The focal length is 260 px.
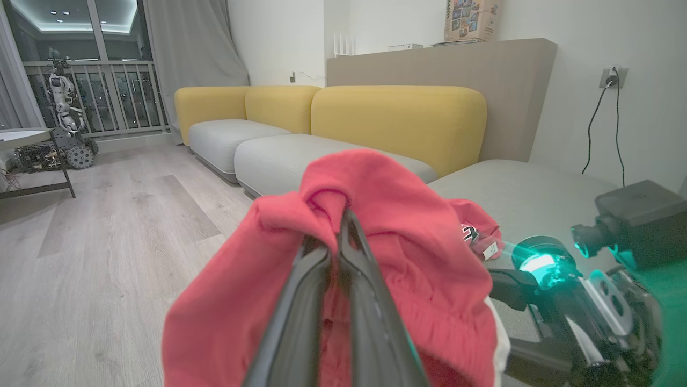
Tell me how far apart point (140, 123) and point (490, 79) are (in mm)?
3749

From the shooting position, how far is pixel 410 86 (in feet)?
4.541

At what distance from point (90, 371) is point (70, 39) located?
3.664 metres

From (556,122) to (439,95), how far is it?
0.625 m

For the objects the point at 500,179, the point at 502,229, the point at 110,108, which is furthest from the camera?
the point at 110,108

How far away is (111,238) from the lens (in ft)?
4.077

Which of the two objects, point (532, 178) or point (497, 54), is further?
point (497, 54)

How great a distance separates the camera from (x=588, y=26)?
1102 millimetres

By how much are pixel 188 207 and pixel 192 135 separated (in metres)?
1.162

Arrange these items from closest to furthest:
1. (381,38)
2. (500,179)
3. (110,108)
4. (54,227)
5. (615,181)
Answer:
(500,179), (615,181), (54,227), (381,38), (110,108)

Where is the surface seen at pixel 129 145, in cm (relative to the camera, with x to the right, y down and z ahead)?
(-248.0, -44.9, 299.6)

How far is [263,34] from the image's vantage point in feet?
9.408

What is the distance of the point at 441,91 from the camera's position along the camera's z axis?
4.017 ft

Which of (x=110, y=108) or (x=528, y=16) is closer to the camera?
(x=528, y=16)

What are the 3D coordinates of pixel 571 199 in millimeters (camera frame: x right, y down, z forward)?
(713, 48, 784)

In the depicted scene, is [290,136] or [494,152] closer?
[494,152]

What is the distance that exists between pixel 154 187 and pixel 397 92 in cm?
178.6

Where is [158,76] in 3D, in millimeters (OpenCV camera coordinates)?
(-2130, -1257, 2994)

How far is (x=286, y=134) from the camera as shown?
5.906 feet

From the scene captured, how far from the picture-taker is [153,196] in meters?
1.715

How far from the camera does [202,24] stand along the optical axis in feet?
10.065

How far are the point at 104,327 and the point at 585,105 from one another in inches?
81.99

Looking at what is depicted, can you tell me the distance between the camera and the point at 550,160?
1.322m
